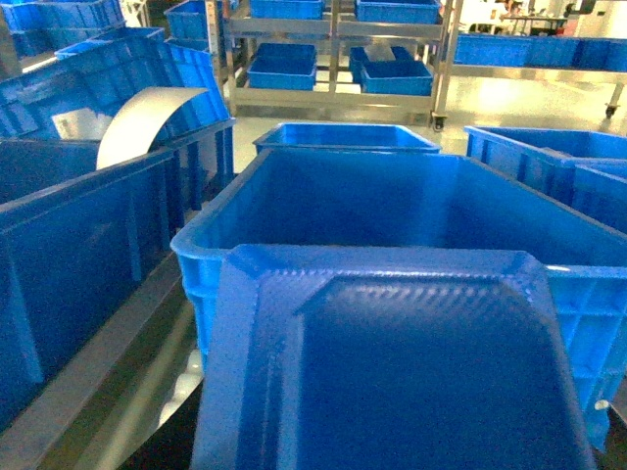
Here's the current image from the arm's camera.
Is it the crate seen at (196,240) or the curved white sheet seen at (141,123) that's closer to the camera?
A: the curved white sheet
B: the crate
B
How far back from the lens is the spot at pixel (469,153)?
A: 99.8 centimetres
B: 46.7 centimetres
A
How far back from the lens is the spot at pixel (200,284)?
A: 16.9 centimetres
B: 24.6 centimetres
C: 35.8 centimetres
B
